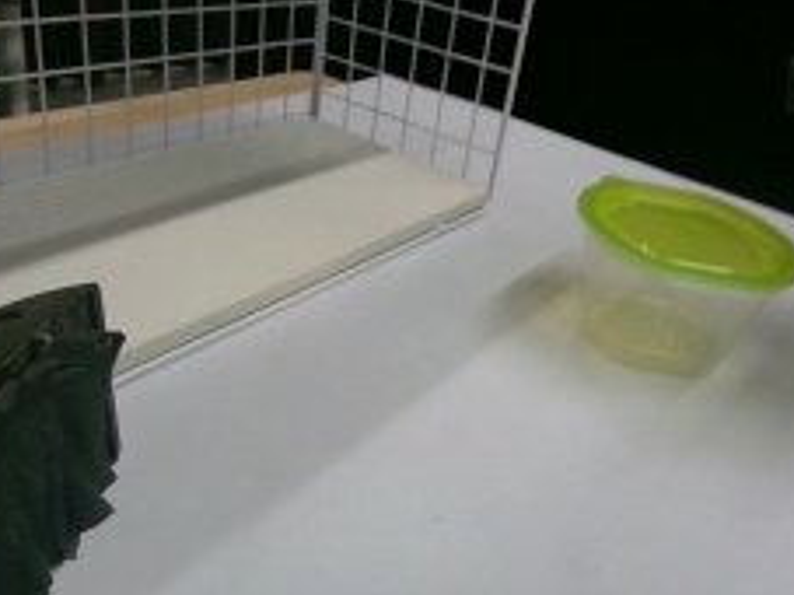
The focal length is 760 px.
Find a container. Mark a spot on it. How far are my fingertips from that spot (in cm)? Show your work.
Where the fingertips would meet: pixel (477, 341), depth: about 11.4 cm
Container: pixel (694, 264), depth: about 31.8 cm
Forward = object depth - fingertip depth = 31.8 - 11.4 = 20.4 cm
Right of the fingertips: about 10.8 cm
Down from the fingertips: about -1.9 cm
Total distance = sqrt(forward^2 + right^2 + down^2) = sqrt(20.4^2 + 10.8^2 + (-1.9)^2) = 23.2 cm
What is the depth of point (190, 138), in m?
0.48
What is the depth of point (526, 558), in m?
0.25
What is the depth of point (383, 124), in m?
0.58
